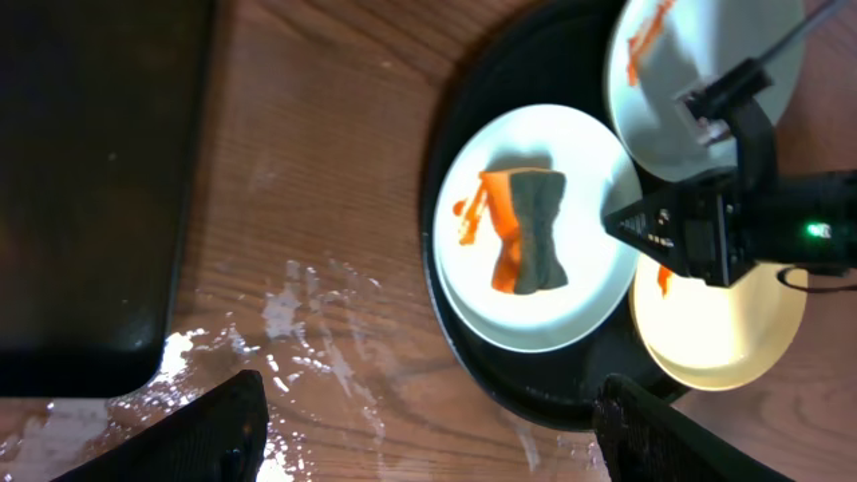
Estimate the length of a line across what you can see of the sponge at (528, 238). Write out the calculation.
Physical size ≈ 8.7 cm
Opposite edges: (522, 169), (534, 292)
Apparent size = √((534 − 522)² + (292 − 169)²) = 124 px
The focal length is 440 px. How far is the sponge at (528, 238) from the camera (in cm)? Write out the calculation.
Depth = focal length × physical size ÷ apparent size = 440 × 8.7 ÷ 124 = 30.9 cm
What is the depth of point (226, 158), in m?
0.266
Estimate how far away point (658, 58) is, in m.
0.346
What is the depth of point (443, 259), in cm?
31.8
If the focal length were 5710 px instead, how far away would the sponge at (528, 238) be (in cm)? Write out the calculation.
Depth = focal length × physical size ÷ apparent size = 5710 × 8.7 ÷ 124 = 400.6 cm
